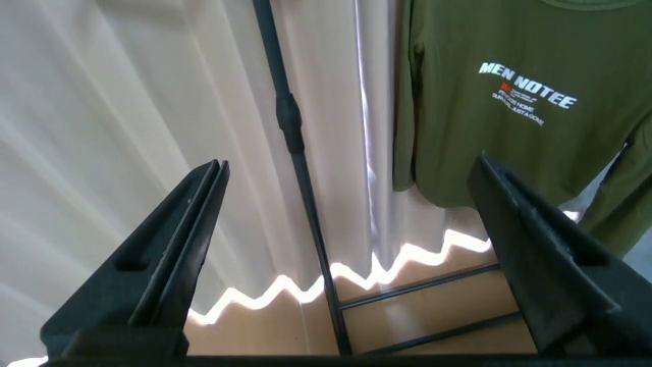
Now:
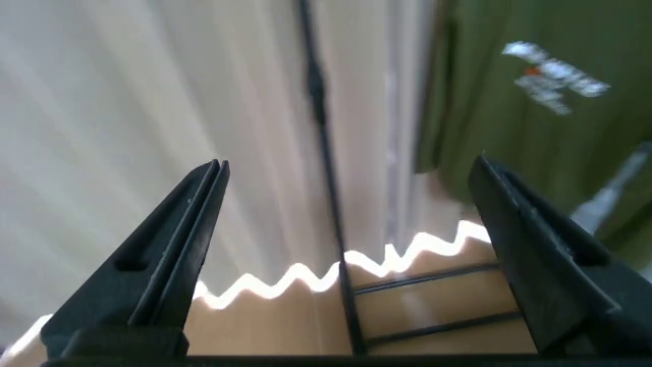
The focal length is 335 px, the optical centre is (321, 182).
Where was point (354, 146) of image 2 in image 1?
[334, 161]
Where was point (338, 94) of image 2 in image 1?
[316, 111]
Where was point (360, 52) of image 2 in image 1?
[335, 71]
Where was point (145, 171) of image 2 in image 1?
[122, 193]
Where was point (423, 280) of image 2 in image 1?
[409, 291]
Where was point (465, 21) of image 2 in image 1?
[436, 41]
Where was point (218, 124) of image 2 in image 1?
[195, 145]
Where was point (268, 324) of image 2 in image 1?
[255, 340]
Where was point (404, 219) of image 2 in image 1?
[387, 232]
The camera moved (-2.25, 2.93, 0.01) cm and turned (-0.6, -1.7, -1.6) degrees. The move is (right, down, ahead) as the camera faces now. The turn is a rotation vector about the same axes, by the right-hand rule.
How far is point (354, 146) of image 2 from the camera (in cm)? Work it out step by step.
Match in image 1: (334, 161)
Lens distortion: small
Corrected for the turn = (334, 161) rotated by (0.6, 1.7, 1.6) degrees = (345, 158)
Shift in y = 158 - 146 = 12 px
Pixels from centre = 158 - 182 = -24 px
Depth = (focal length × move down - pixels from centre × move ahead) / shift = (335 × 2.93 - (-24) × 0.01) / 12 = (981.55 - (-0.24)) / 12 = 981.79 / 12 = 81.8 cm
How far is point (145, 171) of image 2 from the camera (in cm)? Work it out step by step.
Match in image 1: (122, 193)
Lens distortion: small
Corrected for the turn = (122, 193) rotated by (0.6, 1.7, 1.6) degrees = (135, 184)
Shift in y = 184 - 171 = 13 px
Pixels from centre = 184 - 182 = 2 px
Depth = (focal length × move down - pixels from centre × move ahead) / shift = (335 × 2.93 - 2 × 0.01) / 13 = (981.55 - 0.02) / 13 = 981.53 / 13 = 75.5 cm
